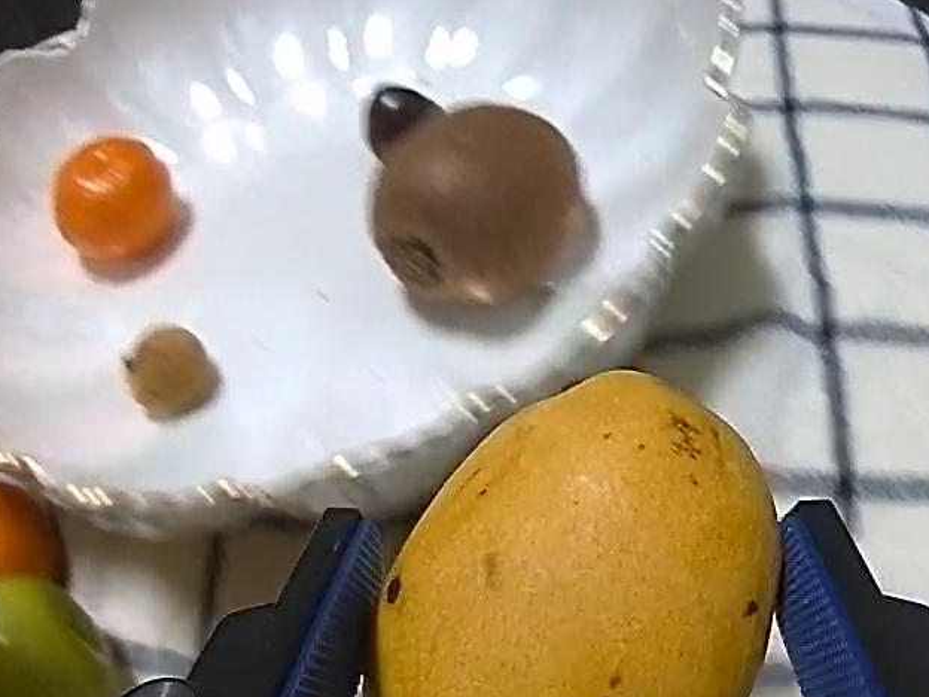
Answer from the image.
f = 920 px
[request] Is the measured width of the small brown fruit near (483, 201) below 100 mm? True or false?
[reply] True.
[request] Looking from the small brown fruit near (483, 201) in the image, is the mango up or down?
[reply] down
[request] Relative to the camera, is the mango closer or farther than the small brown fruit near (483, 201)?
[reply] closer
